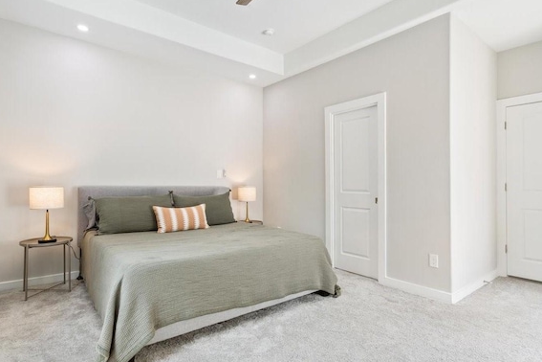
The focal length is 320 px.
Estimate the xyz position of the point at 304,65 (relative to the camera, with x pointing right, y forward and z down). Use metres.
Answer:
(0.44, 4.23, -1.52)

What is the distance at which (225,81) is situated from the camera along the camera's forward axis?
4.79 meters

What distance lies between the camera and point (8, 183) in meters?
3.20

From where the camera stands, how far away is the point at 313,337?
2246mm

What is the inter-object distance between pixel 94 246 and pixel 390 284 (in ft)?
9.47

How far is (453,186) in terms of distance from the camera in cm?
294

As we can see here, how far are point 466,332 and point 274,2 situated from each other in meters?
3.29

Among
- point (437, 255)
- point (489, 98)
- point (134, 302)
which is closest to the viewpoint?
point (134, 302)

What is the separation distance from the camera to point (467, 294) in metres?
3.10

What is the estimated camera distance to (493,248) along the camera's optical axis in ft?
12.2

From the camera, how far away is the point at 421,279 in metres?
3.12

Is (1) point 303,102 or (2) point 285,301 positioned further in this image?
(1) point 303,102

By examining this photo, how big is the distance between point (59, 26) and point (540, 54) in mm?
5018

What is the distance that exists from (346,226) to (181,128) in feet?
8.24

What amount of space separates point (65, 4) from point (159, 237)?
7.38ft

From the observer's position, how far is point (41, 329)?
2.32 metres

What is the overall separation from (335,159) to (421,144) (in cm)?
113

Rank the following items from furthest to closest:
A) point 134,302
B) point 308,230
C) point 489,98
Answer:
point 308,230 → point 489,98 → point 134,302

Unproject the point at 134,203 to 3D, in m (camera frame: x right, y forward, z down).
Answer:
(-1.48, 3.50, 0.24)

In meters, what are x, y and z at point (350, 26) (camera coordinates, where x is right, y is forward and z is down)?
(0.89, 3.59, -1.73)

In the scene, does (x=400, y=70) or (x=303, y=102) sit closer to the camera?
(x=400, y=70)

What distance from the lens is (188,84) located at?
4430mm
